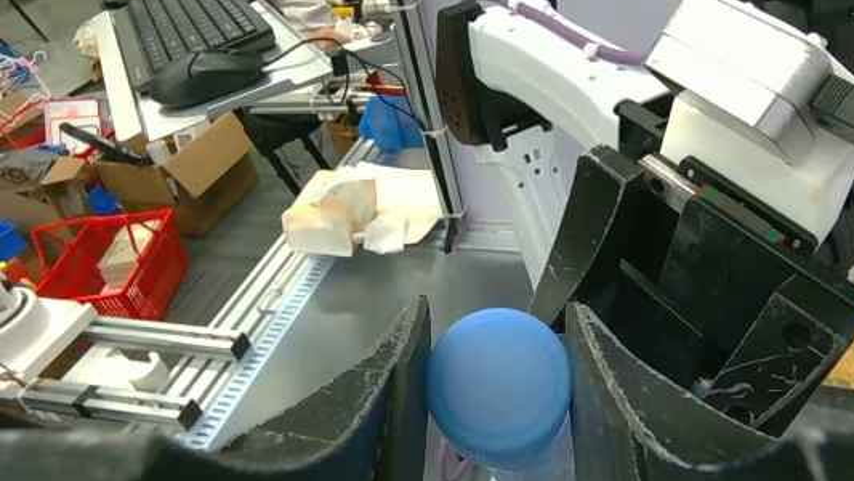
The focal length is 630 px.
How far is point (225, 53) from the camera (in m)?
0.604
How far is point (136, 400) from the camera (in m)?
0.759
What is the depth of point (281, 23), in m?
0.700
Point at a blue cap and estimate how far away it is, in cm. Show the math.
Pixel: (500, 390)
Opposite edges: (499, 308), (499, 467)
Apparent size = 467 - 308 = 159 px
Physical size ~ 3.4 cm
Depth = focal length * physical size / apparent size = 630 * 3.4 / 159 = 13.5 cm
